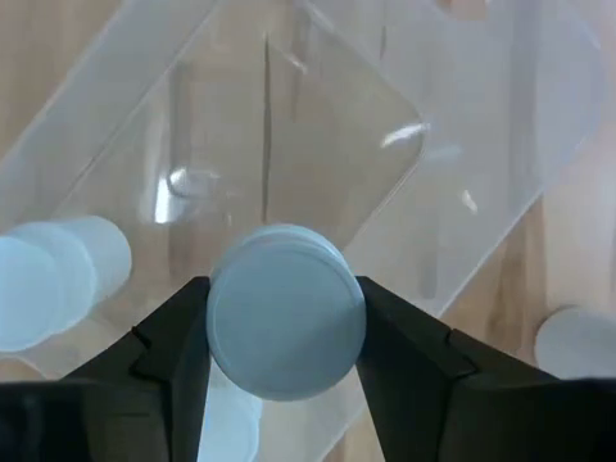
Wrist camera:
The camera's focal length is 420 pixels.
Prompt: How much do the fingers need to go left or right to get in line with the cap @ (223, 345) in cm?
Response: left 1.6 cm

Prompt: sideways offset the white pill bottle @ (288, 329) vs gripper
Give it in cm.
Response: left 0.2 cm

